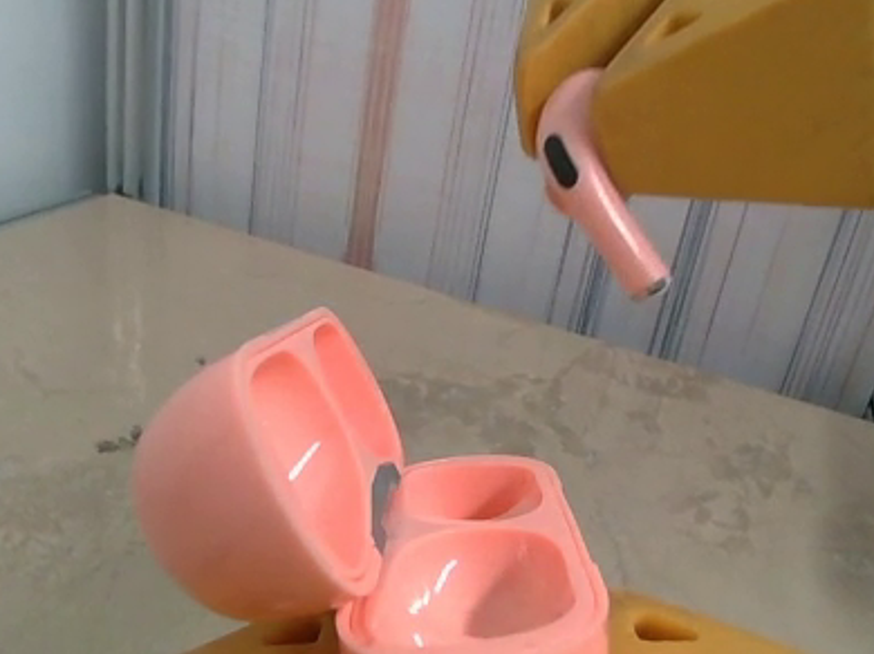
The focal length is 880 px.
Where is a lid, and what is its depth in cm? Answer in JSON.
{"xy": [261, 458], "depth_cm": 6.5}
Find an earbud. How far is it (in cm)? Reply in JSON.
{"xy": [583, 193], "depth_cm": 11.4}
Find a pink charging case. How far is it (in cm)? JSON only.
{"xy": [469, 648], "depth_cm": 6.1}
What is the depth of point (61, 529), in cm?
41.3
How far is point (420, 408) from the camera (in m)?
0.570
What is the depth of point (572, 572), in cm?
7.0
